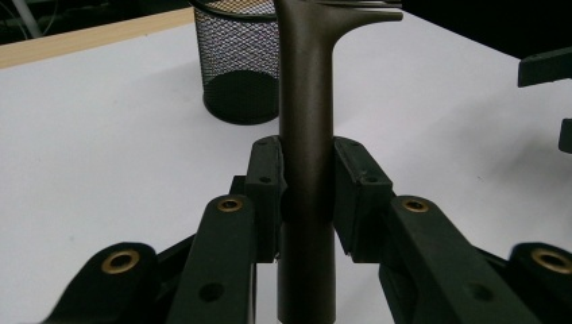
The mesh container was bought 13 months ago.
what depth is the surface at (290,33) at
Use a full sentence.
The surface at (290,33) appears at a camera distance of 9.3 cm.
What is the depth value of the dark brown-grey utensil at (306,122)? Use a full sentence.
The range from the camera to the dark brown-grey utensil at (306,122) is 8.9 cm.
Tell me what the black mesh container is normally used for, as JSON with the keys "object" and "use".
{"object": "black mesh container", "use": "holding pens, pencils and other small desk items"}
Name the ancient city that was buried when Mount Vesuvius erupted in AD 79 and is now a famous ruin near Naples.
Pompeii
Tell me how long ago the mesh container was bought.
The mesh container was bought 13 months ago.
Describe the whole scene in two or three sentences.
A dark two-fingered gripper is holding a dark brown-grey object with a long handle-like shaft upright above a white tabletop. Behind it stands a black mesh cup, and a strip of light wood runs along the far edge at the upper left.
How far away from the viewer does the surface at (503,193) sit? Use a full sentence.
The surface at (503,193) appears at a camera distance of 24.4 cm.
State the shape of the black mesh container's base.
The base of the mesh container is round.
